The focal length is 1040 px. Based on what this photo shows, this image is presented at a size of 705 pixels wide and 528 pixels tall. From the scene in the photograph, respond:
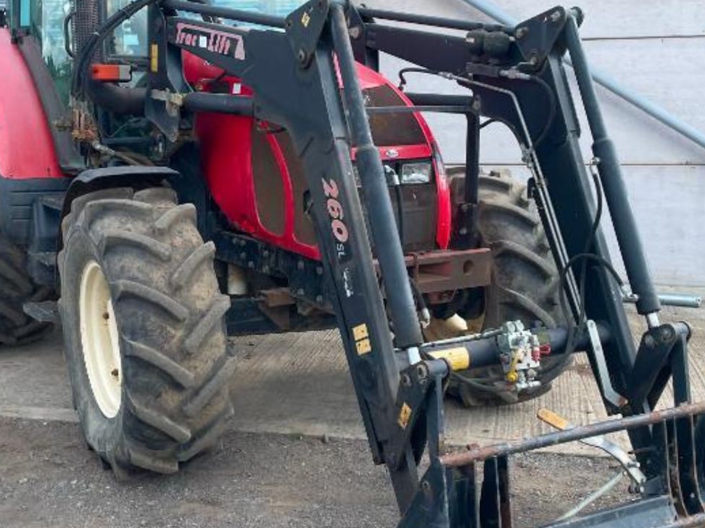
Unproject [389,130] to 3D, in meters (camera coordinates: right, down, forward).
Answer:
(0.15, -0.56, 4.34)

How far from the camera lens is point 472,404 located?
16.9 feet

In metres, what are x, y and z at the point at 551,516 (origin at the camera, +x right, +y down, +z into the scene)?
(0.73, 0.92, 3.89)

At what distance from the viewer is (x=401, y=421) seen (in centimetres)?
325

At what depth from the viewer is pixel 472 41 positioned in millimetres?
4336

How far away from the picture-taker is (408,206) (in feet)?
14.3

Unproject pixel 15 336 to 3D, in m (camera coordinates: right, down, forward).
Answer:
(-1.99, 0.43, 6.13)

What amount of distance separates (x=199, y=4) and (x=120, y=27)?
477 mm

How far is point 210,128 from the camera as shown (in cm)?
472

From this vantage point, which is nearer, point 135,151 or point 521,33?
point 521,33

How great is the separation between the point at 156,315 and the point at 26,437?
1385 mm

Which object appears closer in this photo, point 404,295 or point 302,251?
point 404,295

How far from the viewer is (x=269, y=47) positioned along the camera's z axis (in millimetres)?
3841

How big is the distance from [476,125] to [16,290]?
111 inches

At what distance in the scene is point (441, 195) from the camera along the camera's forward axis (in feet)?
14.7

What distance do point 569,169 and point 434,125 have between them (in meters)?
4.58

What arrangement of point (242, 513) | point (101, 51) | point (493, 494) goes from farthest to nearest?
point (101, 51) > point (242, 513) > point (493, 494)

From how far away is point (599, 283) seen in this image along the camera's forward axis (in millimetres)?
3979

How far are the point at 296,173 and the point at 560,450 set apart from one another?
170 centimetres

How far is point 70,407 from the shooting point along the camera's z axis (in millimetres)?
5200

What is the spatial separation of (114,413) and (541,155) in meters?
2.04

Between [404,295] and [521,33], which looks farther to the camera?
[521,33]

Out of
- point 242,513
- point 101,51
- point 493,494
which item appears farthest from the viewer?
point 101,51
